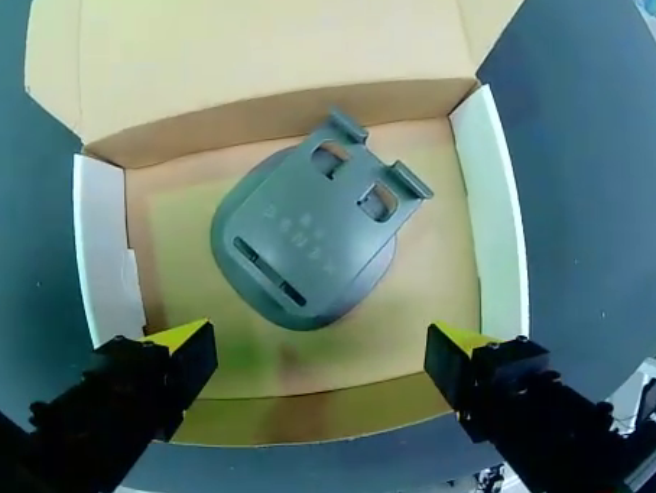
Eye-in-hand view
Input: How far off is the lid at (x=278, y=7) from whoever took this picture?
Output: 3.5 inches
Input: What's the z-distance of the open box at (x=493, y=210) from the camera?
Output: 4.9 inches
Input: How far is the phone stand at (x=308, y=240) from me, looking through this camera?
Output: 5.0 inches
